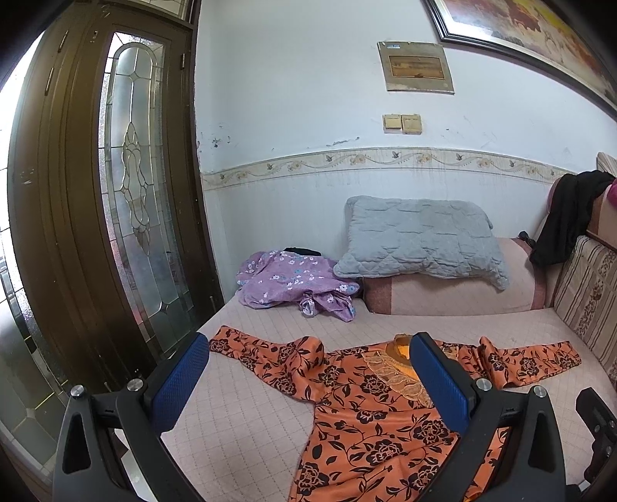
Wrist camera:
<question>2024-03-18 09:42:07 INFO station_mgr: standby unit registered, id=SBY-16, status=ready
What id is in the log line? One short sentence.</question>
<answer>The id in the log line is SBY-16.</answer>
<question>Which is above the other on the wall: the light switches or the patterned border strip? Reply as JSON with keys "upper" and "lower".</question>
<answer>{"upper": "light switches", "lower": "patterned border strip"}</answer>
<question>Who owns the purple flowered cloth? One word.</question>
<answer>Unknown</answer>
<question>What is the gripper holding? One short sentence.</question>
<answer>The gripper is open and isn't holding anything.</answer>
<question>How much extra distance from the camera does pixel (197, 255) have compared with pixel (240, 411)?</question>
<answer>About 743 millimeters.</answer>
